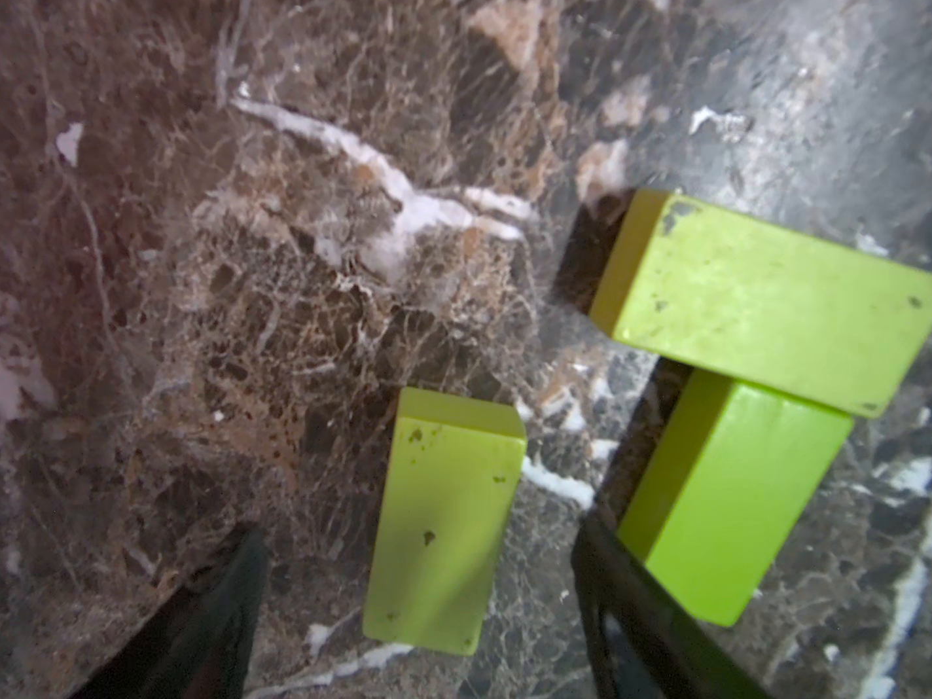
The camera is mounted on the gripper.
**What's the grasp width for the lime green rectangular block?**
The lime green rectangular block is approximately 3.0 centimeters in width.

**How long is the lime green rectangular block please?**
The actual length of the lime green rectangular block is close to 6.2 centimeters.

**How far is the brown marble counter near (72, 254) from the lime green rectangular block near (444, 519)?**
The distance separating the brown marble counter and the lime green rectangular block is roughly 10.9 centimeters.

